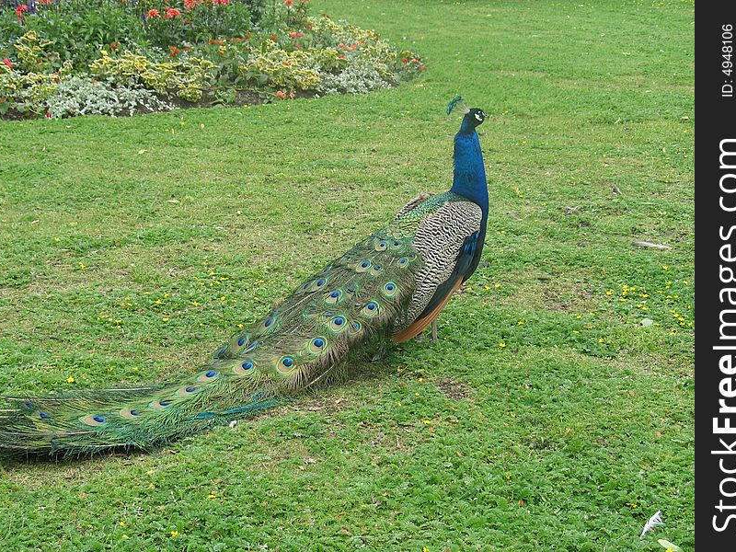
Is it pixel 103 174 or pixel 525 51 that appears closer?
pixel 103 174

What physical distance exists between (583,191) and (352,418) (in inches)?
163

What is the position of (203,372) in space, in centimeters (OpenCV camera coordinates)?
(-79, 46, 415)

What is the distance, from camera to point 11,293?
5.66m

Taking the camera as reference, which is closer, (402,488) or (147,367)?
(402,488)

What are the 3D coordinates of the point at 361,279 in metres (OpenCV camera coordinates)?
(-0.04, 0.02, 4.56)

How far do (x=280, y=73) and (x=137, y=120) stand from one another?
201 centimetres

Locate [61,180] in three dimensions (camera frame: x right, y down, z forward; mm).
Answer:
(-2762, -857, 7713)

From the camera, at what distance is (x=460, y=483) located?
3.73 meters

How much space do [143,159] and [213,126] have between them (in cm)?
121

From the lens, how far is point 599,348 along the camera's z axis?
4948 mm

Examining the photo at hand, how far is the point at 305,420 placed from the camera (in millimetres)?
4161

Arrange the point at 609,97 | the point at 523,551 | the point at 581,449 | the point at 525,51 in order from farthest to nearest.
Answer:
the point at 525,51 → the point at 609,97 → the point at 581,449 → the point at 523,551

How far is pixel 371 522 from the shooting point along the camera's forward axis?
351cm

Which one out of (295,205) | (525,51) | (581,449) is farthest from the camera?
(525,51)

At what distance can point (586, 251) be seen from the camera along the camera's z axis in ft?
20.7

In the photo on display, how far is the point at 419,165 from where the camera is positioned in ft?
27.1

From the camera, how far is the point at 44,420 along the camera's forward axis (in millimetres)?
3700

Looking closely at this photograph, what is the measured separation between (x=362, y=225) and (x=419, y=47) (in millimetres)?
7419

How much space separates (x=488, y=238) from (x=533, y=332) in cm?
155

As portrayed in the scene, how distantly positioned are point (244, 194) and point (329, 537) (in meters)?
4.56

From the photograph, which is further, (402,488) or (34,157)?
(34,157)

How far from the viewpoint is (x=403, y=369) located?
4745mm
